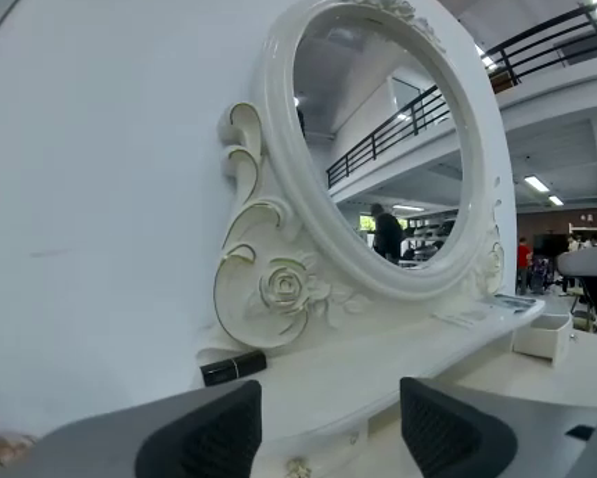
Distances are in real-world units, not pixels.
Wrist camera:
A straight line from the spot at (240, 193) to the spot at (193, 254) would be 9 cm long.
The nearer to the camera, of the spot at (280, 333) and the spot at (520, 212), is the spot at (280, 333).
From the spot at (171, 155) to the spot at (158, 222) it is 8 cm.
